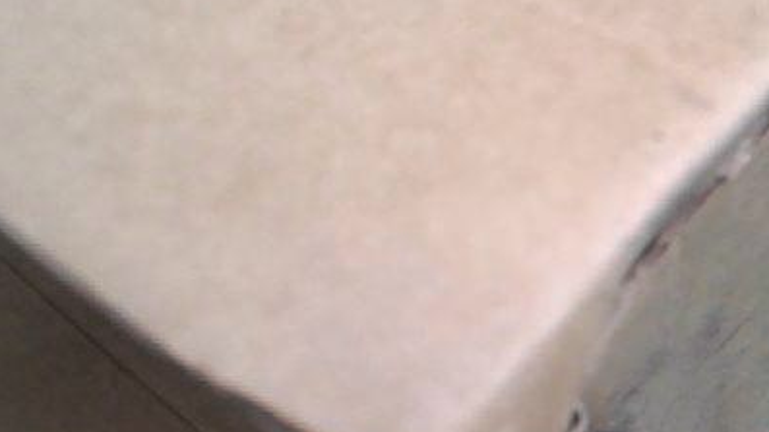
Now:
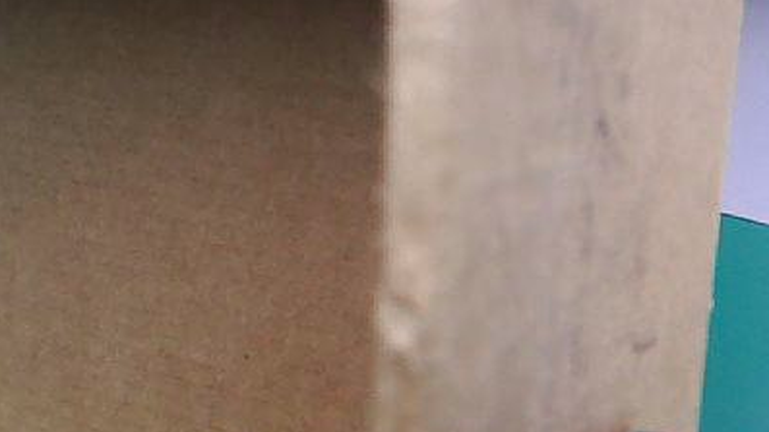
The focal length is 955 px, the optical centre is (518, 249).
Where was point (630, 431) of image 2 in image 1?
moved
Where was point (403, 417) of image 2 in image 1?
moved
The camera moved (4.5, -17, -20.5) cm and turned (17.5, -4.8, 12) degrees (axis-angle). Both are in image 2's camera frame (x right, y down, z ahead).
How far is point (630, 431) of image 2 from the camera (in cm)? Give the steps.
In image 1: it moved, so can't triangulate
Estimated depth ≈ 12.2 cm
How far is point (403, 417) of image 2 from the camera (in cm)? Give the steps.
In image 1: it moved, so can't triangulate
Estimated depth ≈ 6.8 cm
